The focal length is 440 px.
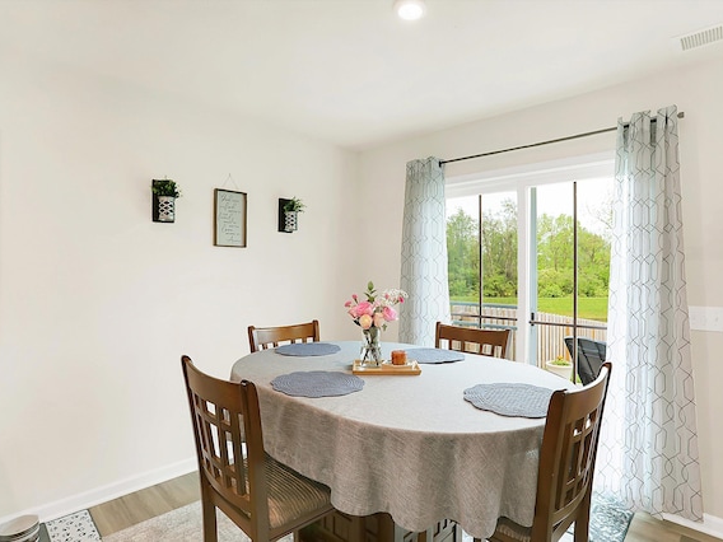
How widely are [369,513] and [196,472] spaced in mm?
2015

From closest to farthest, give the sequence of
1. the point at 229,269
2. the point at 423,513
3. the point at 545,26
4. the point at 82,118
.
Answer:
the point at 423,513 < the point at 545,26 < the point at 82,118 < the point at 229,269

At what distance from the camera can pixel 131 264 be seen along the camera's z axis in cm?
273

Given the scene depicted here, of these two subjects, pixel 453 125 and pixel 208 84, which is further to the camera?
pixel 453 125

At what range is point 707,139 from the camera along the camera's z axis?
2.32m

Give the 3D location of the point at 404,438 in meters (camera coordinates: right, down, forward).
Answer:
(0.13, 0.51, 1.33)

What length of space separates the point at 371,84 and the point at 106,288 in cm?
201

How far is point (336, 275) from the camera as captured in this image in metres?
4.01

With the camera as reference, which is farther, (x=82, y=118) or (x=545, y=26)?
(x=82, y=118)

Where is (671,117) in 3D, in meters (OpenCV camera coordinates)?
(1.67, -0.83, 2.36)

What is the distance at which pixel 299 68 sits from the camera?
2.44m

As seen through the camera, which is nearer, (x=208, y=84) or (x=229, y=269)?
(x=208, y=84)

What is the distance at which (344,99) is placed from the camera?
2.90 metres

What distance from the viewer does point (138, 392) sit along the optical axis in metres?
2.77

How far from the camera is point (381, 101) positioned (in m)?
2.91

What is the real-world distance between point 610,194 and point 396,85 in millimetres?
1501

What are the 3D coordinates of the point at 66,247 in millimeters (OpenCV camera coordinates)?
(-1668, -133, 2481)

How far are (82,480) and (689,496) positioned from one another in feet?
11.0

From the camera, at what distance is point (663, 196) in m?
2.35

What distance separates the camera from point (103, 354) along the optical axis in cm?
263

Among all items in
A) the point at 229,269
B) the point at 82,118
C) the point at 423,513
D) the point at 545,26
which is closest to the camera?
the point at 423,513

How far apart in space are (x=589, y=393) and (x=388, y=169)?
9.59ft

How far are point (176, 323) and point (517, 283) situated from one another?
2.39 meters
